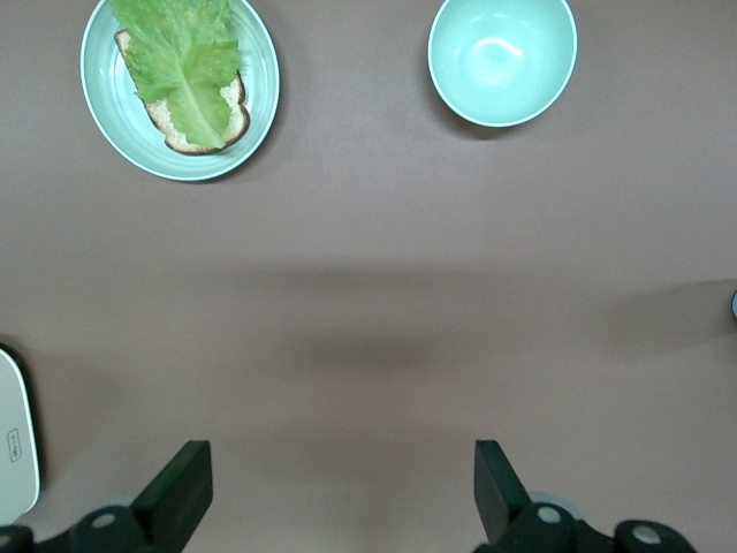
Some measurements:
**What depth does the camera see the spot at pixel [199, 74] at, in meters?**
About 0.435 meters

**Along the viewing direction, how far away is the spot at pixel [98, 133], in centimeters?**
About 47.7 centimeters

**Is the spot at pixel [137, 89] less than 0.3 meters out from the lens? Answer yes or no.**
No

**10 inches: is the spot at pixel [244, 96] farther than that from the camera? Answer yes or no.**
Yes

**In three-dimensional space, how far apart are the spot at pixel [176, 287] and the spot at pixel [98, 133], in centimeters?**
About 18.4 centimeters

